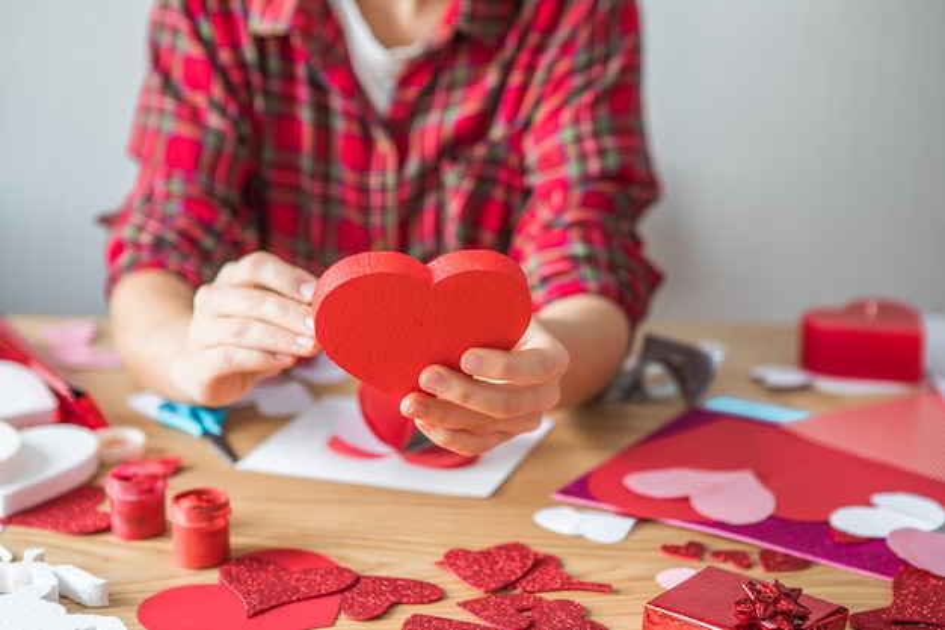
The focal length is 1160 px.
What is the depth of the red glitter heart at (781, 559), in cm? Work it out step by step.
Opposite edges: (758, 554), (810, 566)
Physical span ≈ 3.6 cm
Span in the image = √((810 − 758)² + (566 − 554)²) = 53 px
Depth = focal length × physical span / span in the image = 1160 × 3.6 / 53 = 78.8 cm
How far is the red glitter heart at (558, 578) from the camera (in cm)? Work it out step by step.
Opposite edges: (514, 585), (611, 585)
Physical span ≈ 6.2 cm
Span in the image = 611 − 514 = 97 px
Depth = focal length × physical span / span in the image = 1160 × 6.2 / 97 = 74.1 cm
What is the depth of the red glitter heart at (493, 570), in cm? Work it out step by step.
Opposite edges: (439, 565), (537, 554)
Physical span ≈ 6.5 cm
Span in the image = √((537 − 439)² + (565 − 554)²) = 99 px
Depth = focal length × physical span / span in the image = 1160 × 6.5 / 99 = 76.2 cm
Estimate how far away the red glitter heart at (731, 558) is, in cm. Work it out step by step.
Opposite edges: (709, 554), (753, 562)
Physical span ≈ 3.0 cm
Span in the image = √((753 − 709)² + (562 − 554)²) = 45 px
Depth = focal length × physical span / span in the image = 1160 × 3.0 / 45 = 77.3 cm
